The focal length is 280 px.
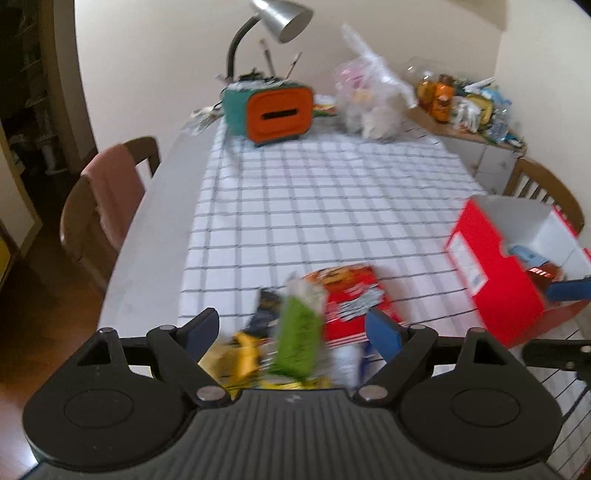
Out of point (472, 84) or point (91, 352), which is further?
point (472, 84)

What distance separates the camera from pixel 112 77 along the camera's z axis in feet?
2.45

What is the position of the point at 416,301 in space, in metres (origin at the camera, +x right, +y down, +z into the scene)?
(0.169, 0.077, 0.347)

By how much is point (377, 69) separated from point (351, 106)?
133mm

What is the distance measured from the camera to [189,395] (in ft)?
0.19

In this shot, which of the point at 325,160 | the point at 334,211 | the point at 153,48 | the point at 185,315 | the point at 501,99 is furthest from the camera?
the point at 501,99

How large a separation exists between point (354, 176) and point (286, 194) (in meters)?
0.17

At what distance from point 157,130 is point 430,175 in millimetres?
996

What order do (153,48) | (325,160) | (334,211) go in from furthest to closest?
(153,48) → (325,160) → (334,211)

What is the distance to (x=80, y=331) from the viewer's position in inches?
39.64

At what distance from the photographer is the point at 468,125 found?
0.82 m

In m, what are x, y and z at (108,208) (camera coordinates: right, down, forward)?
(-0.455, -0.092, 0.565)

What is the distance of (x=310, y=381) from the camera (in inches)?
9.67

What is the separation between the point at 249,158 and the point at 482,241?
1.622 ft

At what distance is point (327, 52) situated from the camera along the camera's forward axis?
2.813 ft

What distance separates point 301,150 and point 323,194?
19.0cm

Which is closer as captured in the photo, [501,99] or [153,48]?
[153,48]

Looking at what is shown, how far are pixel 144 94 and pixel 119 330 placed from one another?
0.95 meters

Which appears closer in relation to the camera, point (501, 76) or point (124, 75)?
point (124, 75)

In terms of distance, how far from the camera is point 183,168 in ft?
1.84

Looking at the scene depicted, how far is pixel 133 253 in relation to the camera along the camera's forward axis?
382mm

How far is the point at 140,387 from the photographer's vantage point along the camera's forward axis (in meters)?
0.06

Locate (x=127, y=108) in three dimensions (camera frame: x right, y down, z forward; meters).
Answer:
(-0.660, -0.550, 0.853)
